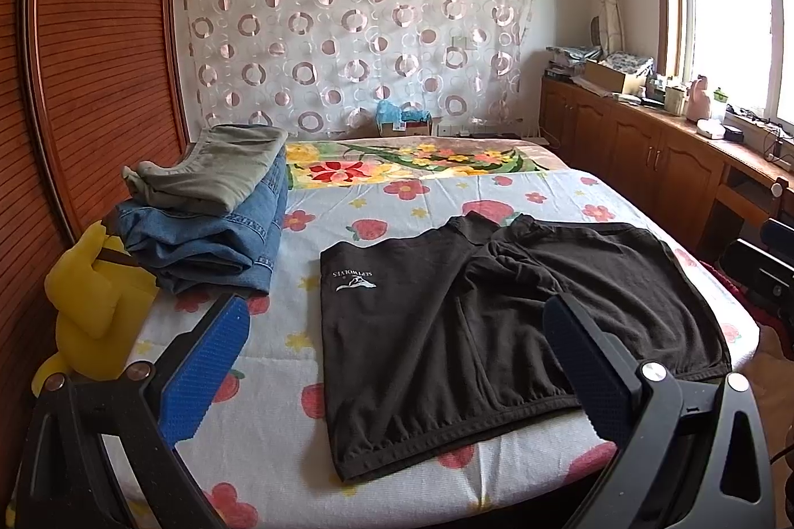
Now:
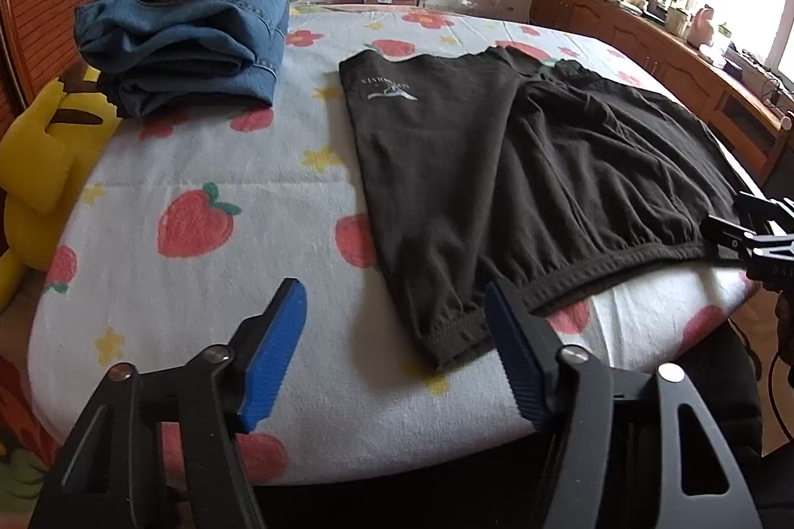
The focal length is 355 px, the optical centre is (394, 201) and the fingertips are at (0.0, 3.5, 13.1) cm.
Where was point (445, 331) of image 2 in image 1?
[353, 461]
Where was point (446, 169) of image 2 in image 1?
[384, 349]
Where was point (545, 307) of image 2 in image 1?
[434, 450]
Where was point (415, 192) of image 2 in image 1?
[357, 369]
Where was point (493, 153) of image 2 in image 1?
[419, 336]
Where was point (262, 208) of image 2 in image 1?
[258, 375]
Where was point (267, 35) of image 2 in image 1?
[260, 242]
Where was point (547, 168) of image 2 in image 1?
[464, 343]
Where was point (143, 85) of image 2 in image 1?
[174, 273]
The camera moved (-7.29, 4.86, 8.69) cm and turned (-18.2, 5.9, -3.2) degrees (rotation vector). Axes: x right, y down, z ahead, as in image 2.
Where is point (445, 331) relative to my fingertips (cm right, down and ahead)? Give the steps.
Match in image 1: (353, 461)
Lens distortion: too large to triangulate
Estimated depth ≈ 13.0 cm
Right of the camera ≈ 2.0 cm
Down from the camera ≈ 5.1 cm
Offset = (right, down, depth) − fingertips = (2.0, 5.1, 13.0) − (0.0, 3.5, 13.1) = (2.0, 1.6, -0.1) cm
Would closing now pinch that exact spot? maybe
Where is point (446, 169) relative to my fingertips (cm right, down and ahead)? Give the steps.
Match in image 1: (384, 349)
Lens distortion: small
Corrected for the turn = (384, 349) rotated by (18.2, -5.9, 3.2) degrees = (344, 227)
Disparity in x = 344 − 446 = -102 px
Pixels from centre = 344 − 394 = -50 px
Depth = (focal length × move right − pixels from centre × move ahead) ÷ disparity = (355 × (-7.29) − (-50) × 8.69) ÷ (-102) = (-2587.95 − (-434.5)) ÷ (-102) = -2153.45 ÷ (-102) = 21.1 cm
Right of the camera = (x − centre x) × depth ÷ focal length = (446 − 394) × 21.1 ÷ 355 = 3.1 cm
Down from the camera = (y − centre y) × depth ÷ focal length = (169 − 201) × 21.1 ÷ 355 = -1.9 cm
Offset = (right, down, depth) − fingertips = (3.1, -1.9, 21.1) − (0.0, 3.5, 13.1) = (3.1, -5.4, 8.0) cm
Would closing now pinch that exact spot? no
